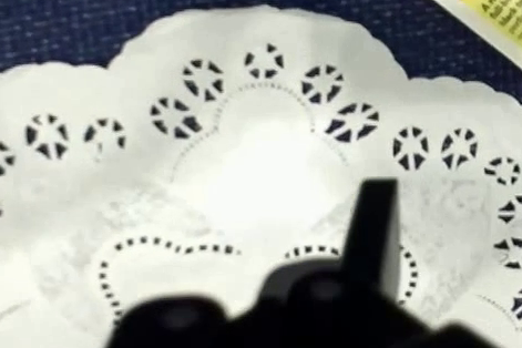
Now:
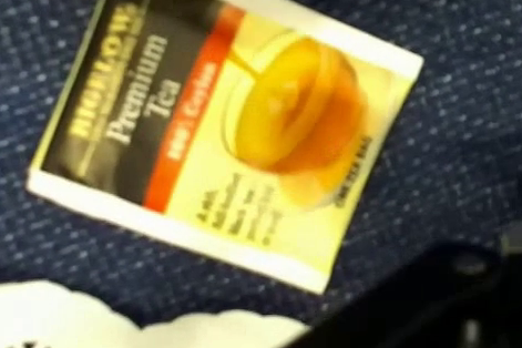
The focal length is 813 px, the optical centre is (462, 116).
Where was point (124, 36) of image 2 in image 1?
out of view
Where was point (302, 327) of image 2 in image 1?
[518, 107]
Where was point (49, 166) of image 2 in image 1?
out of view
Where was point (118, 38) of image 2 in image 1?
out of view
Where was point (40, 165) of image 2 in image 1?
out of view
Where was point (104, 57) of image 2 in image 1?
out of view
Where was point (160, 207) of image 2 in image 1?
out of view
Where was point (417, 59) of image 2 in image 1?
out of view
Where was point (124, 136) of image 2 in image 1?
out of view
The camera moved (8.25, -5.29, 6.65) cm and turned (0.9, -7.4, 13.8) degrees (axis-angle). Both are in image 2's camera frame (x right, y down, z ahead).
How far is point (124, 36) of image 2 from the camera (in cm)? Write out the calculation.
Same point in image 1: out of view, so can't triangulate
Depth ≈ 15.9 cm
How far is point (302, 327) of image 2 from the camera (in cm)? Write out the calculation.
Same point in image 1: (518, 107)
Lens distortion: small
Corrected for the turn = (518, 107) rotated by (-0.9, 7.4, -13.8) degrees = (622, 94)
Shift in x = 622 - 302 = 320 px
Pixels from centre = 622 - 462 = 160 px
Depth = (focal length × move right - pixels from centre × move ahead) / shift = (813 × 8.25 - 160 × 6.65) / 320 = (6707.25 - 1064) / 320 = 5643.25 / 320 = 17.6 cm
